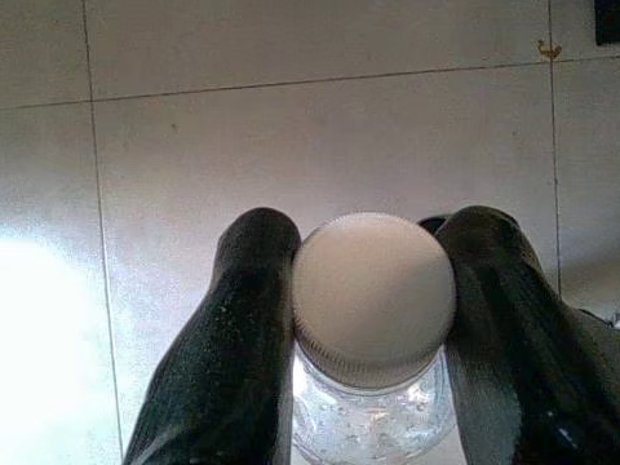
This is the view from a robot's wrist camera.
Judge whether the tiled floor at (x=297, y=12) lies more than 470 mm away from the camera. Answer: Yes.
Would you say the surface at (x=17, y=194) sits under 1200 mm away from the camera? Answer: Yes.
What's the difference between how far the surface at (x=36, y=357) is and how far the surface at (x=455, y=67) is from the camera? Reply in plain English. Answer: The surface at (x=36, y=357) is more remote from the camera than the surface at (x=455, y=67) by 127 mm.
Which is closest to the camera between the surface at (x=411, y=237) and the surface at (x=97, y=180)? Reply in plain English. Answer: Looking at the surface at (x=411, y=237) and the surface at (x=97, y=180), what sits nearer the lens is the surface at (x=411, y=237).
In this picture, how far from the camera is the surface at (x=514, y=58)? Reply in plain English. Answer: The range from the camera to the surface at (x=514, y=58) is 608 mm.
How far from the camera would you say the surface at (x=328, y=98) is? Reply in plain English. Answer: The z-distance from the camera to the surface at (x=328, y=98) is 643 mm.
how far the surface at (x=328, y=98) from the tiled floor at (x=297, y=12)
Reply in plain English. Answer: The straight-line distance between the surface at (x=328, y=98) and the tiled floor at (x=297, y=12) is 113 mm.
